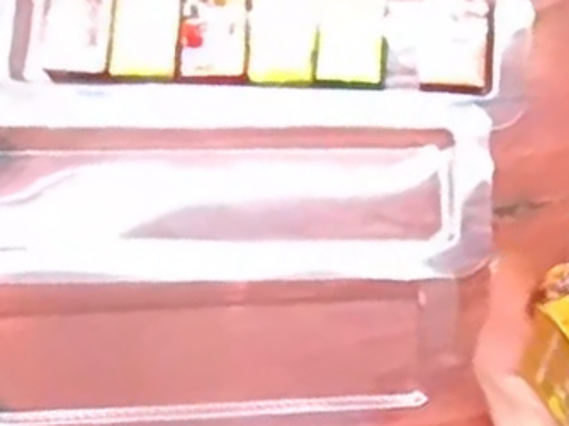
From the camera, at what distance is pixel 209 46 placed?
29.4 cm

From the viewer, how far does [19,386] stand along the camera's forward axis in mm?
286

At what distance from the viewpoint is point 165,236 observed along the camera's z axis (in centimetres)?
29.0

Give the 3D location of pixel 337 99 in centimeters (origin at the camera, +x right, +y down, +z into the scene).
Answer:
(1.3, -2.9, 28.9)

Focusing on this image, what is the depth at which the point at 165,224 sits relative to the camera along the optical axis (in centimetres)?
29.0

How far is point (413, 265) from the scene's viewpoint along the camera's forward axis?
0.924 ft

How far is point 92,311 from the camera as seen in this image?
11.36 inches

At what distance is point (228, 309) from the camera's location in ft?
0.941

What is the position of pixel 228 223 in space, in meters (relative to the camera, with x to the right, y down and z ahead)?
(-0.014, 0.003, 0.290)

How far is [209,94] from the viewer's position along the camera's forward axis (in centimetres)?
29.2

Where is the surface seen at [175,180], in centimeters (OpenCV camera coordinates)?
(-2.7, -0.8, 29.2)

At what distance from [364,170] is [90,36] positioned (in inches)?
3.06

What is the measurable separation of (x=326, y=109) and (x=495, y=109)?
0.138 feet

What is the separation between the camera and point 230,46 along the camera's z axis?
0.293 metres
